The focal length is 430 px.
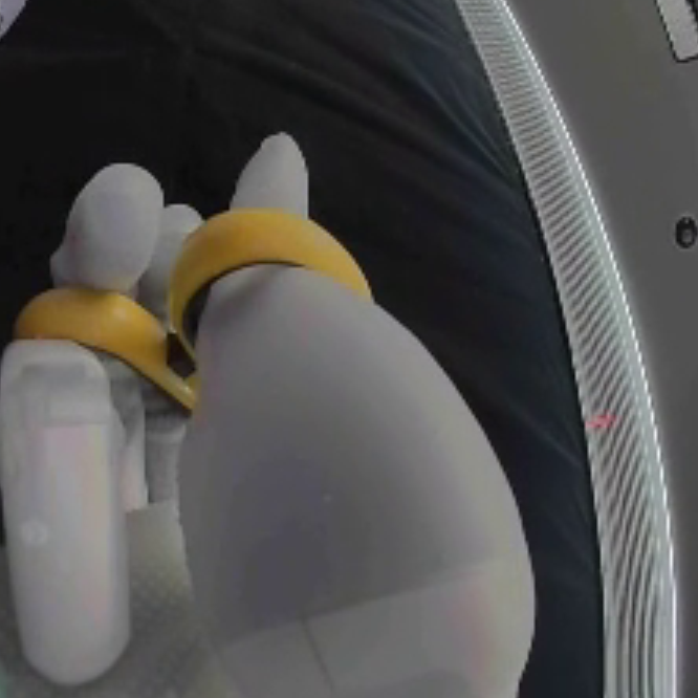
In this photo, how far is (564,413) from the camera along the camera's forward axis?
1.312 meters

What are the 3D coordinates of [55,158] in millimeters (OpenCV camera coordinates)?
(-523, -280, 606)

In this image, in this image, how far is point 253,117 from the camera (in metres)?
0.906

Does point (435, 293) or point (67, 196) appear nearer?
point (67, 196)

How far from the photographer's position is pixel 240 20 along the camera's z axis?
98.9 cm

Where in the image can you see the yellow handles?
[183,300]

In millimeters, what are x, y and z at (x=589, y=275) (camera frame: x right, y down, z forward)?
(833, -179, 1372)

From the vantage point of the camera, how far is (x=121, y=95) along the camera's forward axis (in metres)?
0.722

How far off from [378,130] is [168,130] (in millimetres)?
621

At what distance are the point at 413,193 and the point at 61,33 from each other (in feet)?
3.153

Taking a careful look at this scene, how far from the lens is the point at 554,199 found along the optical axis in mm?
1484

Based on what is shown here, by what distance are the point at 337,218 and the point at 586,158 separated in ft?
3.343

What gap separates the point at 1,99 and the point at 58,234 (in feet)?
0.974

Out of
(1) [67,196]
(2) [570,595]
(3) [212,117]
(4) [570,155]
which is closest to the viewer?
(1) [67,196]

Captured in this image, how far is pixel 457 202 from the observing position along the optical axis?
128.0 cm

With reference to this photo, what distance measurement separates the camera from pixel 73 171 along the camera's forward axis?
0.622m

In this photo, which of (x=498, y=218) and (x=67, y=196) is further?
(x=498, y=218)

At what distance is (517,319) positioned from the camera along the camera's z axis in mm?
1290
